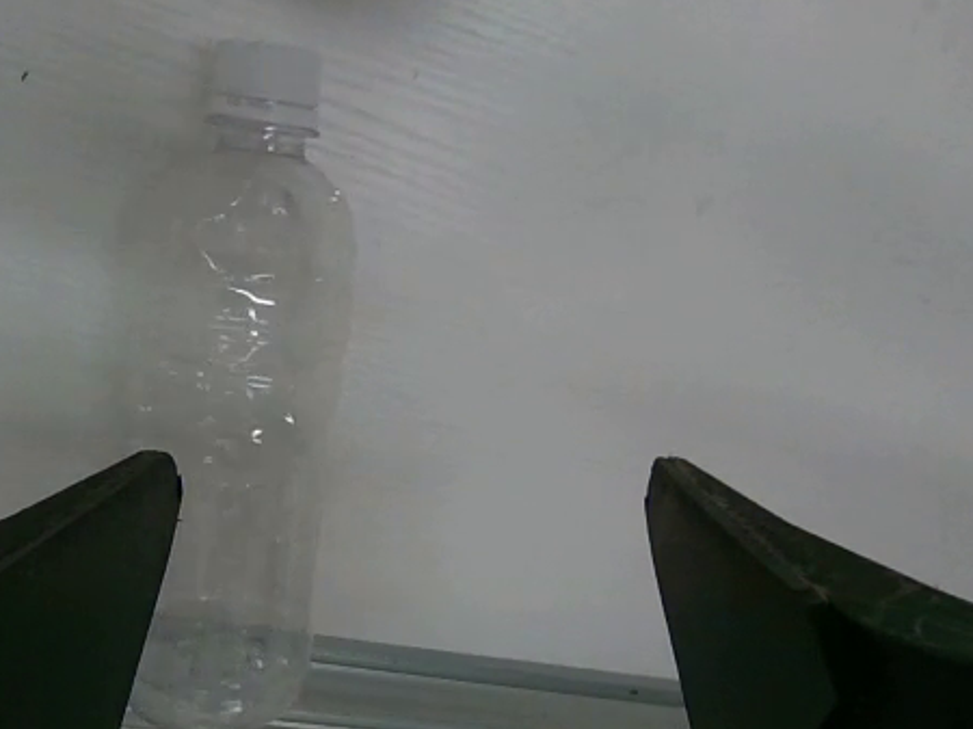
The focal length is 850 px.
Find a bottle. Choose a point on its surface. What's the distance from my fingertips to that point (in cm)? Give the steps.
Where the fingertips would meet: pixel (407, 473), depth ≈ 14.9 cm
Bottle: pixel (241, 249), depth ≈ 28.4 cm
Forward = object depth − fingertip depth = 28.4 − 14.9 = 13.5 cm
Right of the fingertips ≈ -6.0 cm
Down from the fingertips ≈ -6.0 cm
Total distance = √(forward² + right² + down²) = √(13.5² + (-6.0)² + (-6.0)²) = 15.9 cm
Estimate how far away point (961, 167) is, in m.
0.353
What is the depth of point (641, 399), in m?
0.343
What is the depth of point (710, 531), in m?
0.114
